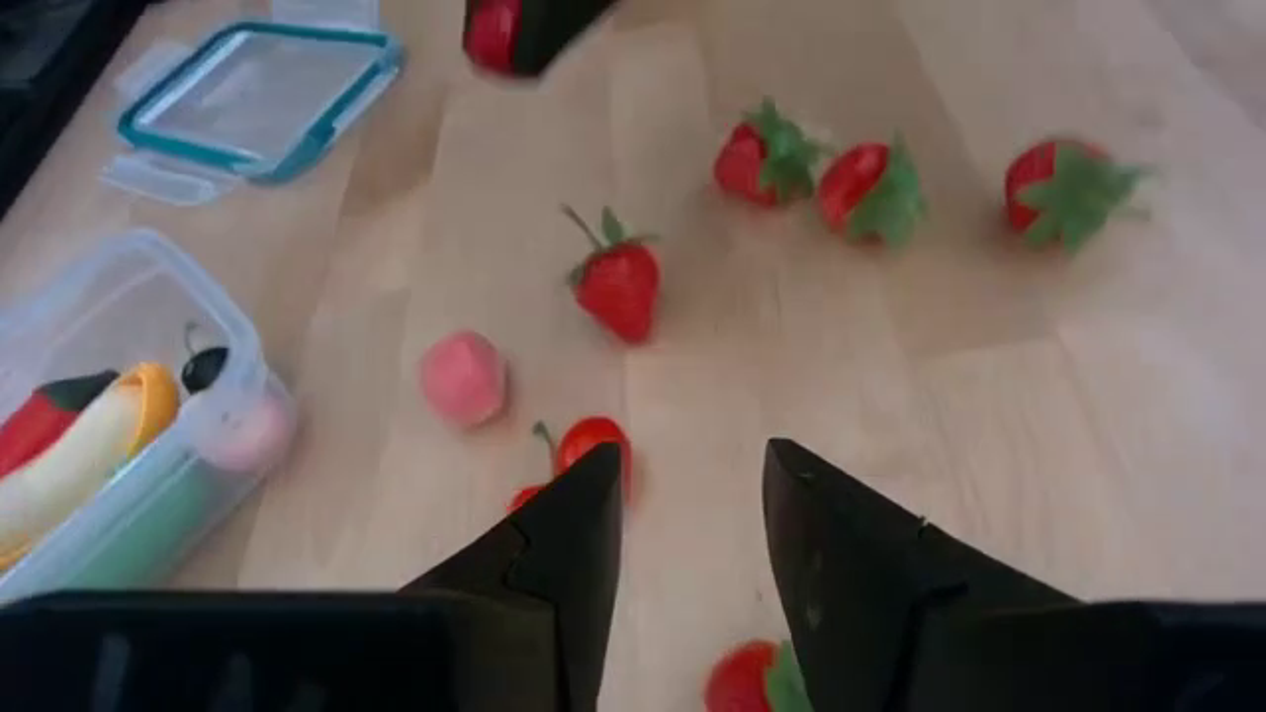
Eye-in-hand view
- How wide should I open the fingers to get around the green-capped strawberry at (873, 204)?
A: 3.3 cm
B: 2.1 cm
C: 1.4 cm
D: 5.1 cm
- A
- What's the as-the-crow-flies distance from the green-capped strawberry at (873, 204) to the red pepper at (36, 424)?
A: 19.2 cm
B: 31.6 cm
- B
